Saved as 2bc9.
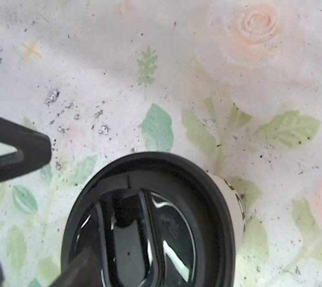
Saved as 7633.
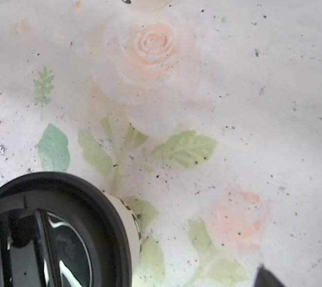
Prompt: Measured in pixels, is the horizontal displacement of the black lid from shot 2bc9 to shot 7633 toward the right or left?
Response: left

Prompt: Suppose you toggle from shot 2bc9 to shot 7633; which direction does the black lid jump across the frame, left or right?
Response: left

